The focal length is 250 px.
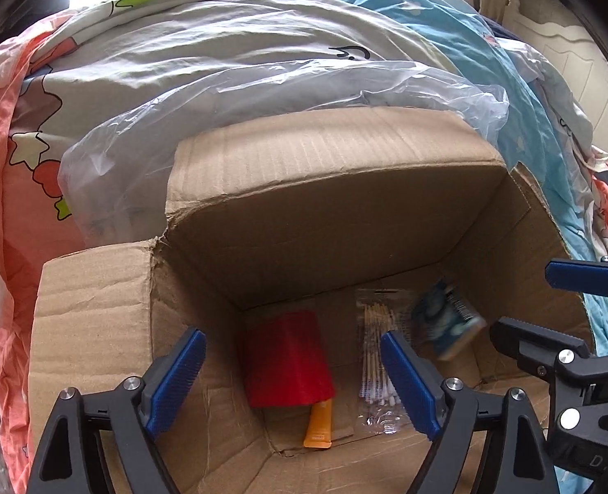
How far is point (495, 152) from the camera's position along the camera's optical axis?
14.6 cm

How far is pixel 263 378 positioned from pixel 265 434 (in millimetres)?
61

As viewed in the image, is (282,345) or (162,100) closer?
(162,100)

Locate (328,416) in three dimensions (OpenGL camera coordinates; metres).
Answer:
(0.023, -0.146, -0.183)

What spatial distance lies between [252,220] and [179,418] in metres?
0.109

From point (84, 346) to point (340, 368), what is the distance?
0.203 meters

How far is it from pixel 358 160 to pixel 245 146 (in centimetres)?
6.8

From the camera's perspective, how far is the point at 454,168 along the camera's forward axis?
13.7 centimetres

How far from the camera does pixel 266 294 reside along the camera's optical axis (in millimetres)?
222

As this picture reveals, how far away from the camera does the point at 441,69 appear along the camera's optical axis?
0.138 metres

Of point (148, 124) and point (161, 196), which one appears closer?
point (148, 124)

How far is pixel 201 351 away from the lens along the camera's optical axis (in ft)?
0.333

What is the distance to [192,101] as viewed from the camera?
13.6 centimetres

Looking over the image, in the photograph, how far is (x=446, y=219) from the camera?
182 millimetres

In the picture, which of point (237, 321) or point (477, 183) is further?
point (237, 321)

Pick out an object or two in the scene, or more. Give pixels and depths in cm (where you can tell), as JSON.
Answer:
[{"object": "orange tube", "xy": [319, 424], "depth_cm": 17.9}, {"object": "open box", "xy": [335, 213], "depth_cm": 15.1}, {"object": "blue pack", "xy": [446, 318]}, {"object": "red cup", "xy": [288, 361], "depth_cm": 18.3}]

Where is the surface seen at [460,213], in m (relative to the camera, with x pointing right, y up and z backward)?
(0.128, 0.029, -0.178)

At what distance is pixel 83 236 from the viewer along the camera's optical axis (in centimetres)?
17.3
